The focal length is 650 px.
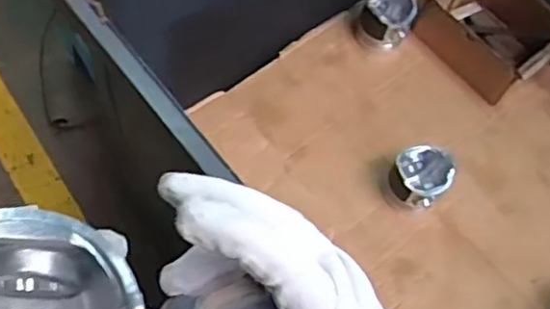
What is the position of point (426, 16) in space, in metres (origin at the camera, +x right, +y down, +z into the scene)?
(0.240, -0.218, 1.081)

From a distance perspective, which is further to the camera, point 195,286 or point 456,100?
point 456,100

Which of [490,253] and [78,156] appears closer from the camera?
[490,253]

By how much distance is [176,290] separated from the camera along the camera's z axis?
0.291 meters

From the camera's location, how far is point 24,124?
129.2 centimetres

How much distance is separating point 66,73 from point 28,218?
1.156 metres

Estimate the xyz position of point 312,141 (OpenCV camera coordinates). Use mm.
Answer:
(57, -18, 1020)

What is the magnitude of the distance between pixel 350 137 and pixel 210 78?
0.243 metres

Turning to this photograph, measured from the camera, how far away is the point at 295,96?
3.503 ft

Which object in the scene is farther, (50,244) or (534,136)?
(534,136)

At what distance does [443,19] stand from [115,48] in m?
0.605

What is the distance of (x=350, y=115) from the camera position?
105.1 cm

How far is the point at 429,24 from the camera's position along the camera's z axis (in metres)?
1.083

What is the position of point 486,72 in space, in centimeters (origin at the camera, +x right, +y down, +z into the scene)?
(32.5, -12.4, 104.2)

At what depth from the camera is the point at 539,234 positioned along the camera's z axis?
97.4cm

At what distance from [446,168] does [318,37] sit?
32.2cm

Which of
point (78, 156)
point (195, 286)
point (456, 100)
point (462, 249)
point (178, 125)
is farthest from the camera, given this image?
point (78, 156)

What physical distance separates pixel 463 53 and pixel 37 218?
93.5cm

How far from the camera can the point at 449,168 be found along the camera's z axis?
3.060 feet

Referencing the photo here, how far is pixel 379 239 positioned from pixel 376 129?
180 millimetres

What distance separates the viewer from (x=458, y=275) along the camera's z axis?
95.2cm

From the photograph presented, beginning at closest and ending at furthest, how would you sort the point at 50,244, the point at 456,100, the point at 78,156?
the point at 50,244 < the point at 456,100 < the point at 78,156

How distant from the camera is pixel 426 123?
108.7 centimetres
